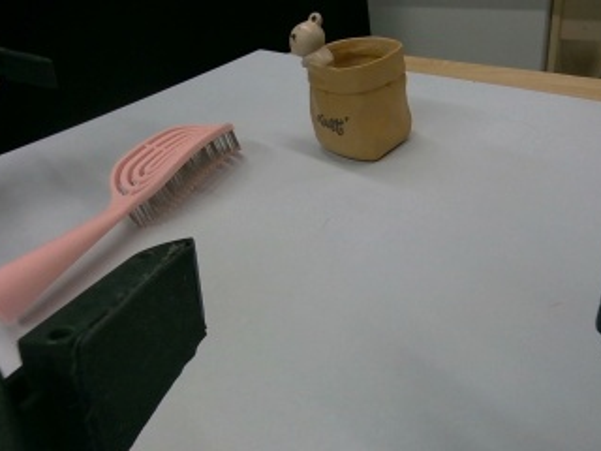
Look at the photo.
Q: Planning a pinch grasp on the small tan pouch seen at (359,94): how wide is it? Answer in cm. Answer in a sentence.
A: The span of the small tan pouch seen at (359,94) from edge to edge is 7.5 cm.
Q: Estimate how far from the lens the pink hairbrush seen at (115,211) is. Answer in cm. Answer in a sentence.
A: From the lens, the pink hairbrush seen at (115,211) is about 29.3 cm away.
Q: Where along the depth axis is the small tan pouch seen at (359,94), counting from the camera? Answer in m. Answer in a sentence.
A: The small tan pouch seen at (359,94) lies at roughly 0.293 m from the camera.
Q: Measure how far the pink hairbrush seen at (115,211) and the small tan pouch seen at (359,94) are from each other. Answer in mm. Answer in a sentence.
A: The direct distance between the pink hairbrush seen at (115,211) and the small tan pouch seen at (359,94) works out to 195 mm.
